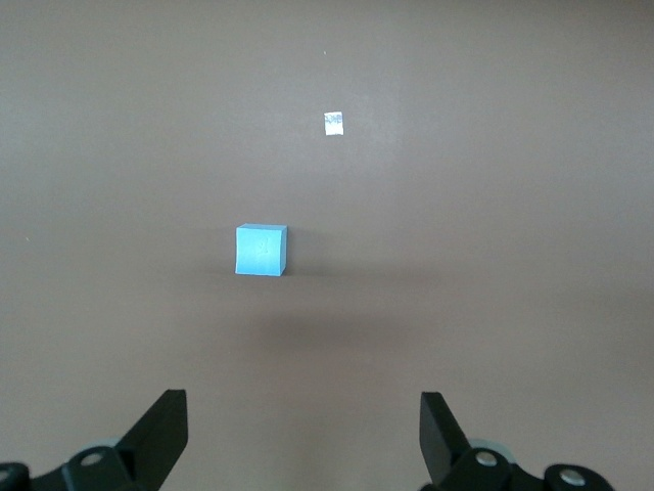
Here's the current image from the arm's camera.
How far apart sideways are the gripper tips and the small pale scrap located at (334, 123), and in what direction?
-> 0.6 inches to the right.
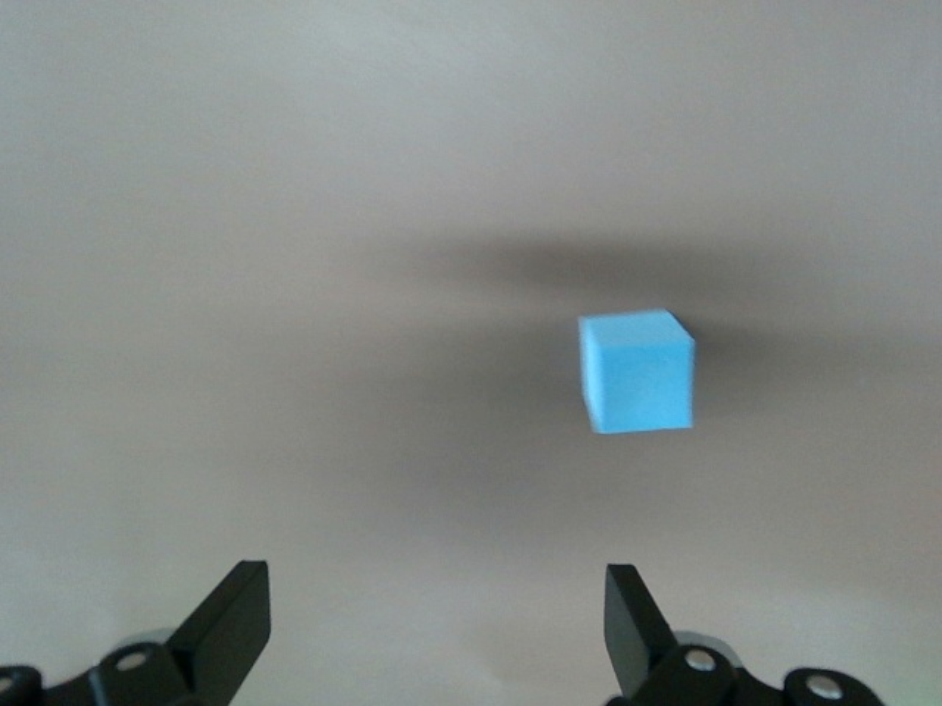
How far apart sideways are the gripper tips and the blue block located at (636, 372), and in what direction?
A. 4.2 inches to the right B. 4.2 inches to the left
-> A. 4.2 inches to the right
